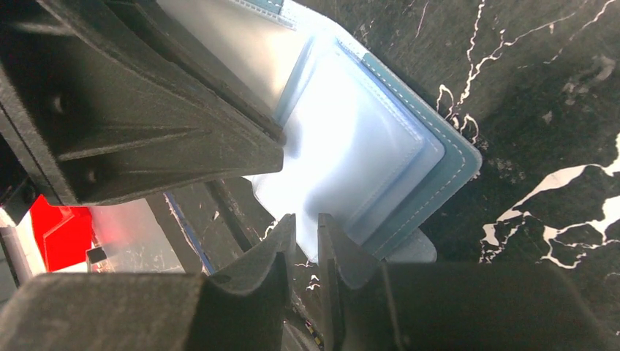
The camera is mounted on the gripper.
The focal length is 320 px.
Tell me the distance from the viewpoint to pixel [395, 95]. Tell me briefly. It's roughly 116 millimetres from the lens.
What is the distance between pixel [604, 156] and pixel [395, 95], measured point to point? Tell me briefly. Estimated: 62 millimetres.
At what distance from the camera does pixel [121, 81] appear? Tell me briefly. It's 101 millimetres away.
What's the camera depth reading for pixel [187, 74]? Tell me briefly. It's 110 millimetres away.
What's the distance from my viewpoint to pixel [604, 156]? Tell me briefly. Somewhere near 83 millimetres.
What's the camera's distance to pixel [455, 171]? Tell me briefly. Roughly 109 millimetres.
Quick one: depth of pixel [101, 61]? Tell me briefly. About 96 millimetres from the camera.
